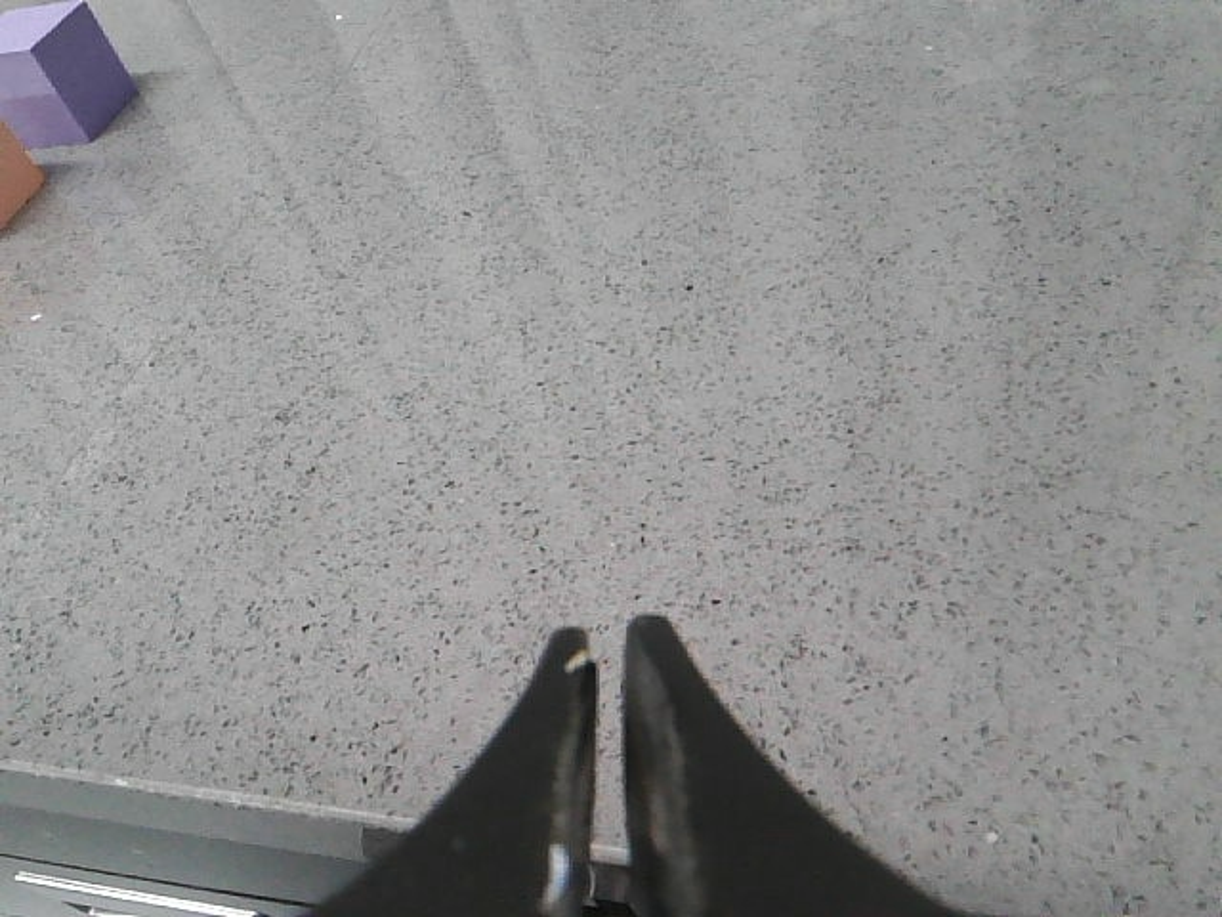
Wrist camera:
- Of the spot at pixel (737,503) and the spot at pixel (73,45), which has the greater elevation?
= spot at pixel (73,45)
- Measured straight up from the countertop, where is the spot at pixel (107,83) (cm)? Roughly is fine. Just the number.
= 2
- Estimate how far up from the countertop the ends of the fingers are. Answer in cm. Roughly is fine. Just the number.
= 14
